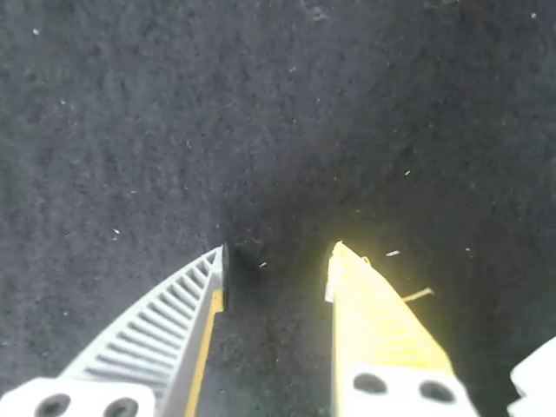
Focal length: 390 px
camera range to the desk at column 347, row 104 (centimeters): 11.5
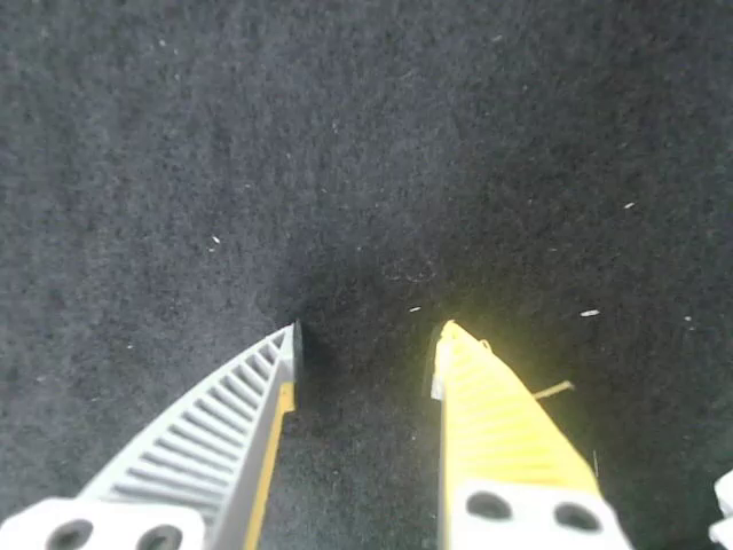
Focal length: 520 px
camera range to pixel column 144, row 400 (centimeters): 11.9
